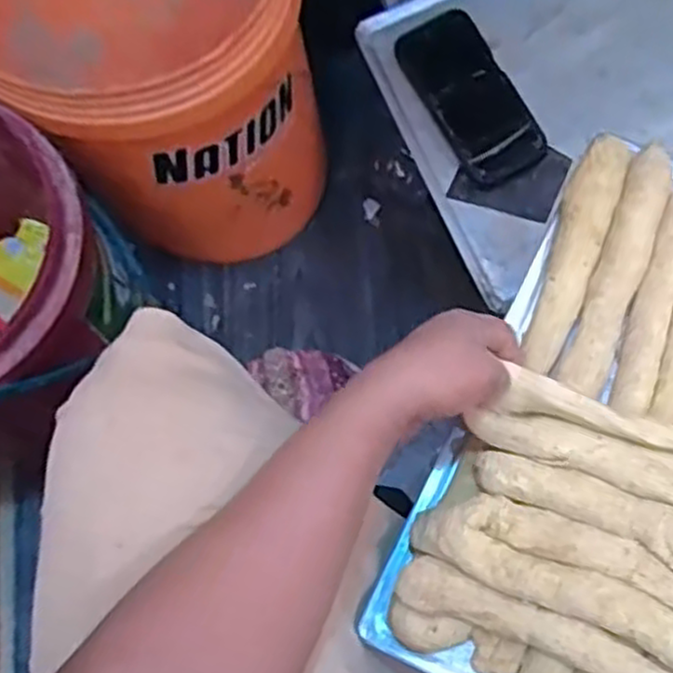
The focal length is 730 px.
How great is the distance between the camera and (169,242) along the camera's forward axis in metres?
0.939

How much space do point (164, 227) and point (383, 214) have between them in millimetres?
249

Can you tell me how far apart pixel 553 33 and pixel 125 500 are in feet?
1.980

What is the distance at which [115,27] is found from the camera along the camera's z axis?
972mm

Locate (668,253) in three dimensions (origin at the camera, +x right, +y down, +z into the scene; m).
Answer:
(0.255, -0.065, 0.546)

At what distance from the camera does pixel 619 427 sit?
0.469 meters

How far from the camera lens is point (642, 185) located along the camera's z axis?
55.8 cm

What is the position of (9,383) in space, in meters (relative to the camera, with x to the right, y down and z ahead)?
(-0.249, 0.049, 0.677)

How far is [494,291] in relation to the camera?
0.695m

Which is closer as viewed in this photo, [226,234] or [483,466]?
[483,466]

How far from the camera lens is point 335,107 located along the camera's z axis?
97.8cm

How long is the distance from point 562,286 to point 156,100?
380mm

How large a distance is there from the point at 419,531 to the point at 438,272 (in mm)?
492

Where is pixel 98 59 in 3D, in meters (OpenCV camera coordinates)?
(-0.235, -0.280, 0.974)

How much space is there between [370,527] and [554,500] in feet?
0.470

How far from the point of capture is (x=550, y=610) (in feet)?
1.463

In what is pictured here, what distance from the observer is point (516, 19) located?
0.768m

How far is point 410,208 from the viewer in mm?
956

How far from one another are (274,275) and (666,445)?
612 millimetres
